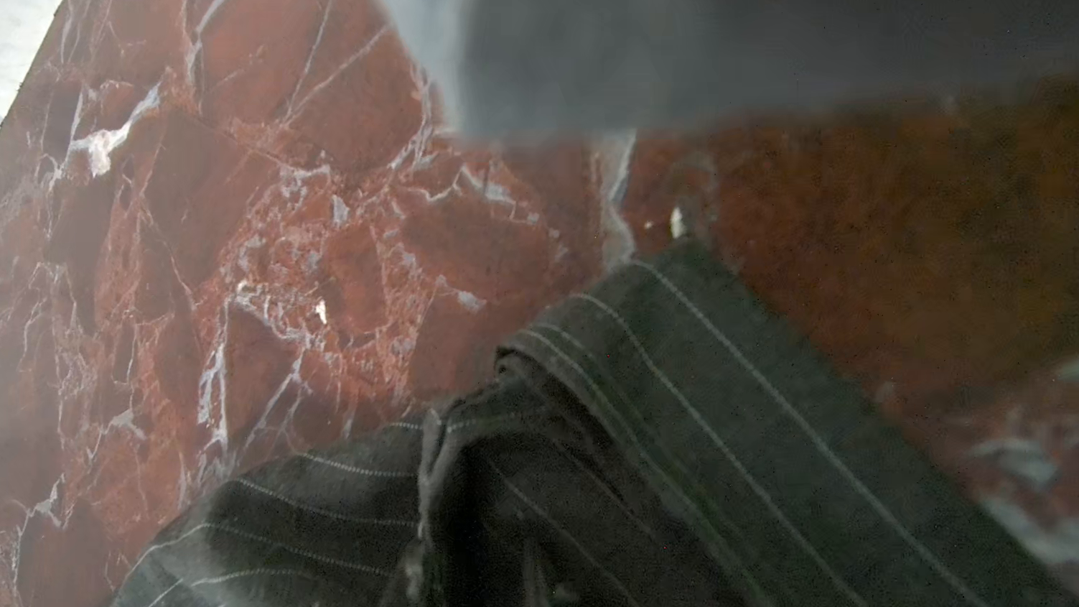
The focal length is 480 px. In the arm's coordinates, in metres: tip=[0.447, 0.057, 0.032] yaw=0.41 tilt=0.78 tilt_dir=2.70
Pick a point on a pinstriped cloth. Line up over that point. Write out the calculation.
Pinstriped cloth: pixel (500, 580)
Spot straight below the gripper: (465, 563)
Error right in the image ~ 0.007 m
Error up in the image ~ -0.001 m
Image right, in the arm's axes = (cos(yaw), sin(yaw)) = (cos(0.41), sin(0.41)) = (0.917, 0.399)
Image up, in the arm's axes = (-sin(yaw), cos(yaw)) = (-0.399, 0.917)
Move = error right * image right + error up * image up = 0.007 * (0.917, 0.399) + (-0.001) * (-0.399, 0.917) = (0.007, 0.002) m
Goal = tip + move = (0.447, 0.057) + (0.007, 0.002) = (0.454, 0.059) m
Length of the move = sqrt(0.007**2 + 0.002**2) = 0.007 m
Lined up already (within 0.02 m)? 0.007 < 0.02, so yes
